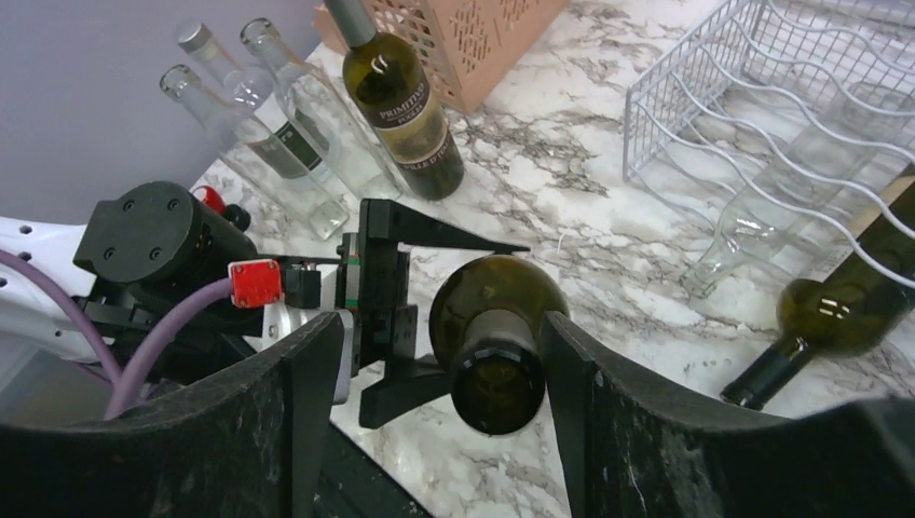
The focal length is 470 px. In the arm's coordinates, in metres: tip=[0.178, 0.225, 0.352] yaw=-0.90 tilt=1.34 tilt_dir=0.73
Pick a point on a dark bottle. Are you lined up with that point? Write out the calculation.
Dark bottle: at (852, 313)
Spot straight below the gripper: (550, 436)
Error right in the image: about 0.244 m
Error up in the image: about 0.072 m
Image right, in the arm's axes = (cos(yaw), sin(yaw)) = (cos(-0.90), sin(-0.90)) = (0.622, -0.783)
Image up, in the arm's axes = (-sin(yaw), cos(yaw)) = (0.783, 0.622)
Move = error right * image right + error up * image up = 0.244 * (0.622, -0.783) + 0.072 * (0.783, 0.622) = (0.208, -0.146) m
Goal = tip + move = (0.178, 0.225) + (0.208, -0.146) = (0.386, 0.079) m
Length of the move = sqrt(0.208^2 + (-0.146)^2) = 0.254 m
Lined up (within 0.02 m)? 0.254 >= 0.02, so no
